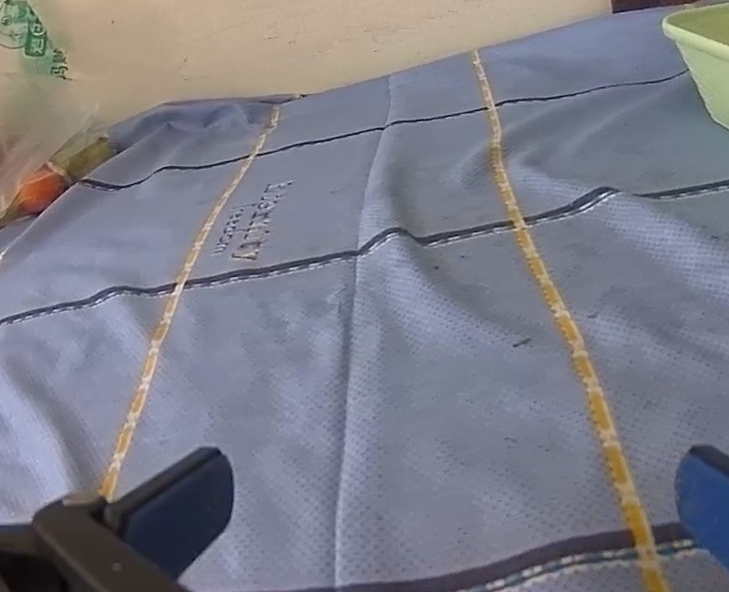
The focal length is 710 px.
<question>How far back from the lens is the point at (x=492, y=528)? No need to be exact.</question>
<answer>17 centimetres</answer>
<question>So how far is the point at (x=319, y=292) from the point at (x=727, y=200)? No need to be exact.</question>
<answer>17 centimetres</answer>
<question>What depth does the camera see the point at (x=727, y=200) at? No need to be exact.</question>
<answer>26 centimetres</answer>
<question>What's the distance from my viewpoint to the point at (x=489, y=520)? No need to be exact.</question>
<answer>17 centimetres</answer>
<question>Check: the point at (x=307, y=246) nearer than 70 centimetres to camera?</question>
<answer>yep</answer>
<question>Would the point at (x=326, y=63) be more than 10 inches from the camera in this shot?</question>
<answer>yep</answer>
